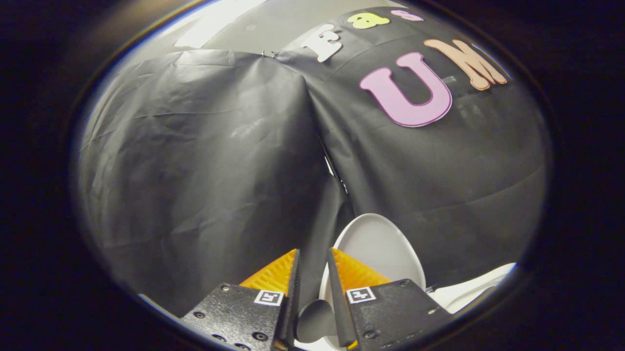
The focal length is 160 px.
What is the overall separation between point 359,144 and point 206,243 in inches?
21.95

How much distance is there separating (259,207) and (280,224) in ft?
0.218

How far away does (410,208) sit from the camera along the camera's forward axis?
16.01 inches

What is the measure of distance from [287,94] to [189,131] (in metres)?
0.421

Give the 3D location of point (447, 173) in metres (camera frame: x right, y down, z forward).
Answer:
(0.366, -0.016, 0.324)

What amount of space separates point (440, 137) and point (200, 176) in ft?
2.123

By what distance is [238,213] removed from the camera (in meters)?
0.295

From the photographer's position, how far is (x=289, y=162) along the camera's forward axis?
42.2cm

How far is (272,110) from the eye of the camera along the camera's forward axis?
0.482 m

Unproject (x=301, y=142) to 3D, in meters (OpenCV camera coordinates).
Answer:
(-0.050, -0.132, 0.480)

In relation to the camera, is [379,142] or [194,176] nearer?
[194,176]

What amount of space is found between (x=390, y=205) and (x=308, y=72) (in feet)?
2.774

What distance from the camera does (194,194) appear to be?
10.69 inches

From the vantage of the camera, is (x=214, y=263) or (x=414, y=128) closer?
(x=214, y=263)

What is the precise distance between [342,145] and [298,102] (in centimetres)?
26.3

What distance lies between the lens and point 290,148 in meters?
0.442

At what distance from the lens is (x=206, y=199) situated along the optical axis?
280 millimetres

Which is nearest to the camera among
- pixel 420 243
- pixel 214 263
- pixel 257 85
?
pixel 214 263

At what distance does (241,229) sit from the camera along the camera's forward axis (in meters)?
0.283

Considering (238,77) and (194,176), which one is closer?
(194,176)

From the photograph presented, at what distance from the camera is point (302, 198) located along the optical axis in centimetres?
41.1

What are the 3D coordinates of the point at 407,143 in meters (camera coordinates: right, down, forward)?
(0.275, -0.123, 0.411)

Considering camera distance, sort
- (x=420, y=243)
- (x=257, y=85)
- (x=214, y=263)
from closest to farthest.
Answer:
(x=214, y=263), (x=420, y=243), (x=257, y=85)
